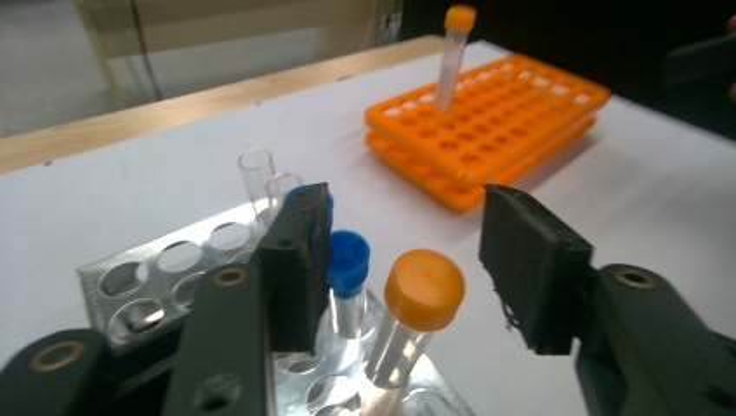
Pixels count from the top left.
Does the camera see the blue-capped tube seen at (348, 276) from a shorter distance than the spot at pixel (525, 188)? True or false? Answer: True
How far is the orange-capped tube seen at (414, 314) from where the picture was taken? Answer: ~9.8 centimeters
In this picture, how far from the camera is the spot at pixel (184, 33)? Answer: ~138.4 centimeters
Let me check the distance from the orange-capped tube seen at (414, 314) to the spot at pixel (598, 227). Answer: ~27.6 centimeters
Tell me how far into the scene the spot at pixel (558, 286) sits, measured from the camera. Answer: ~7.4 centimeters
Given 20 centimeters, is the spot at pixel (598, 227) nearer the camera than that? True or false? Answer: False
